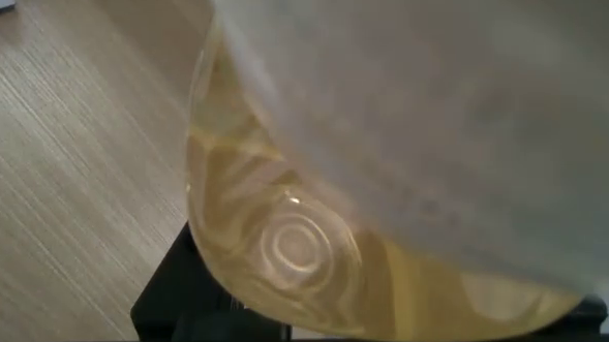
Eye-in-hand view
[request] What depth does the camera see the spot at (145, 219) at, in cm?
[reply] 35.1 cm
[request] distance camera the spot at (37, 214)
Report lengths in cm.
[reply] 30.6 cm
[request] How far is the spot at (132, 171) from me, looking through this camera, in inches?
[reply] 14.2 in
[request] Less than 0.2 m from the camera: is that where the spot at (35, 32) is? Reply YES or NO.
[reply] NO
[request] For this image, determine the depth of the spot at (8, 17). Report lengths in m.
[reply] 0.351 m
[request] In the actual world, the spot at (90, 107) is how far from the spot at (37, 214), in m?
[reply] 0.122 m
